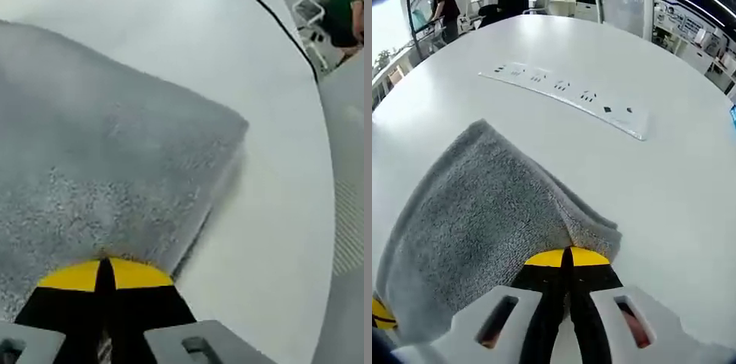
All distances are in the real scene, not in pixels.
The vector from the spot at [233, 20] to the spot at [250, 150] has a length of 26.3 cm.
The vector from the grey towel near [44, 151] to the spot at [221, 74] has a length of 18.5 cm.
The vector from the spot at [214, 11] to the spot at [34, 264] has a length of 40.2 cm.
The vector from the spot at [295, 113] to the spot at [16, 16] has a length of 34.5 cm.
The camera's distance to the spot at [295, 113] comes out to 24.6 cm.
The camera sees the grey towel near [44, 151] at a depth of 13.3 cm.
